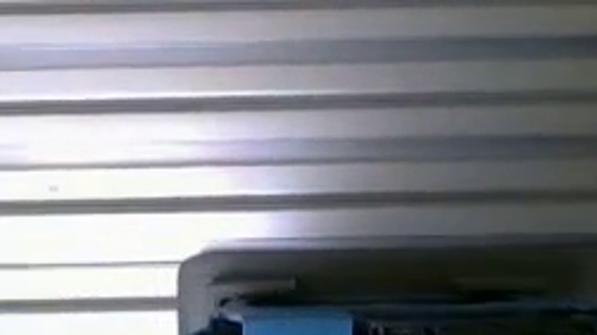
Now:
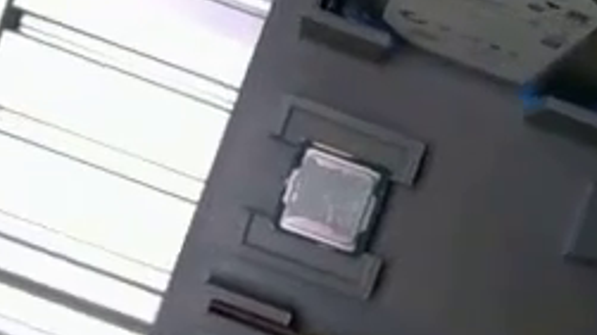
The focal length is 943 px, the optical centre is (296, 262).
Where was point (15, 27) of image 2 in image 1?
out of view
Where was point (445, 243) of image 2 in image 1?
out of view
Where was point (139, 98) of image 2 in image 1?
out of view
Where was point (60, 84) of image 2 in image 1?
out of view
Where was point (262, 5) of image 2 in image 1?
out of view
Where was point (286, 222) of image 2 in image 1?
out of view
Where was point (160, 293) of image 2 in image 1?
out of view
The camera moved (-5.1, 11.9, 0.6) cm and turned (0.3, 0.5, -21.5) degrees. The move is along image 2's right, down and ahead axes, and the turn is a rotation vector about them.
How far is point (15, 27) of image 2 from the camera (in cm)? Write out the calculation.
Same point in image 1: out of view, so can't triangulate
Depth ≈ 37.7 cm
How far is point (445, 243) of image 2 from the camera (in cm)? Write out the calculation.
Same point in image 1: out of view, so can't triangulate
Depth ≈ 36.8 cm
